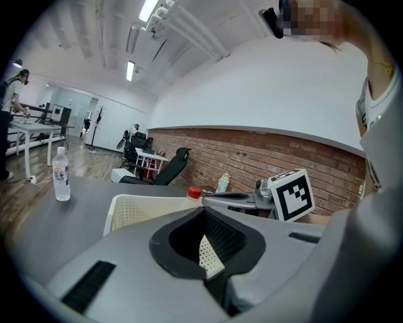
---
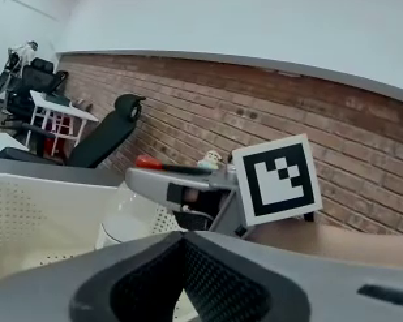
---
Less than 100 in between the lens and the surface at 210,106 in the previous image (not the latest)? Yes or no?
yes
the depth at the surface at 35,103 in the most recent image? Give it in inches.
50.9
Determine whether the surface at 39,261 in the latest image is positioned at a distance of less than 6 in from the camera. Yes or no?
no
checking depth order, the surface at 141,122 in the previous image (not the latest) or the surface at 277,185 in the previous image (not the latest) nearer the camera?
surface at 277,185 in the previous image (not the latest)
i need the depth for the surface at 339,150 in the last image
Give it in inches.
27.7
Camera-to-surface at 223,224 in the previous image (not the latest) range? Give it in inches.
2.8
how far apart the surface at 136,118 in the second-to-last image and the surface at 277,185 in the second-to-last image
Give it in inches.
201.1
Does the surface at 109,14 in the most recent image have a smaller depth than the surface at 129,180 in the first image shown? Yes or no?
no
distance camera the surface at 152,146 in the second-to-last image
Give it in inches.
120.5
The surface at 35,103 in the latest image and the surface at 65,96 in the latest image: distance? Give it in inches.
59.3
